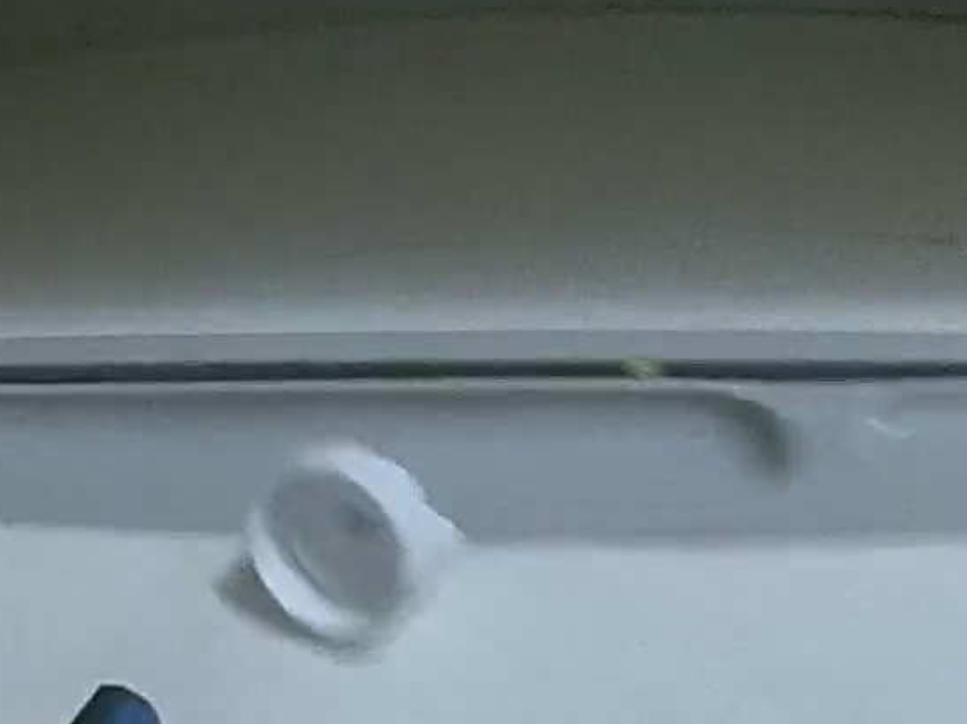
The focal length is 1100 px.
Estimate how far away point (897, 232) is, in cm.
25.9
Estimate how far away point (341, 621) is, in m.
0.19
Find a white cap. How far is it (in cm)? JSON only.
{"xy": [340, 550], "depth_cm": 19.5}
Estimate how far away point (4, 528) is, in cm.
20.4
